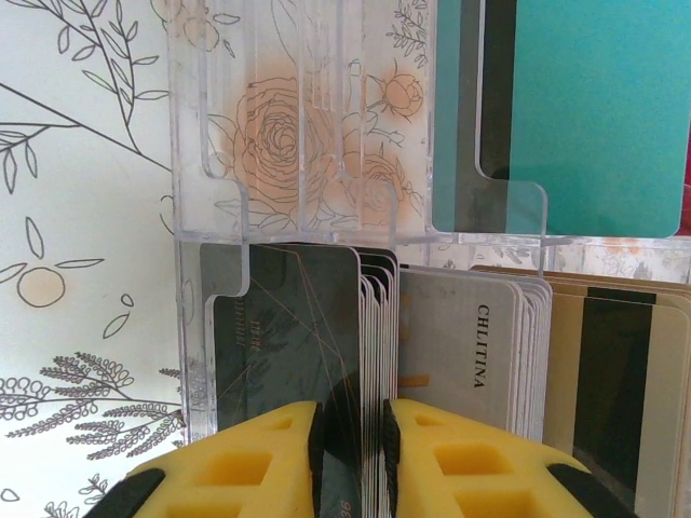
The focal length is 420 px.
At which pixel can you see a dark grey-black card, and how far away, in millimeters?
(286, 325), 102 millimeters

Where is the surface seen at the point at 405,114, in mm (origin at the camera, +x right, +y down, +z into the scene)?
(22, -57, 166)

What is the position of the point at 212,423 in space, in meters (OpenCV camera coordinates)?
(-0.041, 0.050, 0.126)

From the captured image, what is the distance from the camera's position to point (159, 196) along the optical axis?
11.1cm

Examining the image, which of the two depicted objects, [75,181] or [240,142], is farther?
[240,142]

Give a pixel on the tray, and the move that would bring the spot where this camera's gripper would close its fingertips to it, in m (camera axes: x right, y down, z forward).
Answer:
(206, 162), offset (-0.041, -0.063, 0.025)

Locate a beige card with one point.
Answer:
(621,378)

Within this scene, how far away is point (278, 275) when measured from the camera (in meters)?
0.10

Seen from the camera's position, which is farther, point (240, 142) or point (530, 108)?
point (240, 142)

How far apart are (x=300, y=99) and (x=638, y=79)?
92 mm

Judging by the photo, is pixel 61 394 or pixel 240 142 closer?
pixel 61 394

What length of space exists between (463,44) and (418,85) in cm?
6.5

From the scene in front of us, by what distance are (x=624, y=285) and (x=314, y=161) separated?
3.77 inches

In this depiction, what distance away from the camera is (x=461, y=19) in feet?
0.34

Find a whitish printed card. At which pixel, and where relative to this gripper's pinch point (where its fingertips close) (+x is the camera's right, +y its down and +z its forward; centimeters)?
(464, 345), offset (2.5, -1.6, 0.2)

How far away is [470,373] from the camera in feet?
0.31

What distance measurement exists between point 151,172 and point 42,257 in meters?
0.03

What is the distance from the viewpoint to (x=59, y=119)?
3.78 inches

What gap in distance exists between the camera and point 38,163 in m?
0.09

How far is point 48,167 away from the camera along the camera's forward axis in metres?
0.10

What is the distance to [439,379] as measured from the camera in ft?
0.32
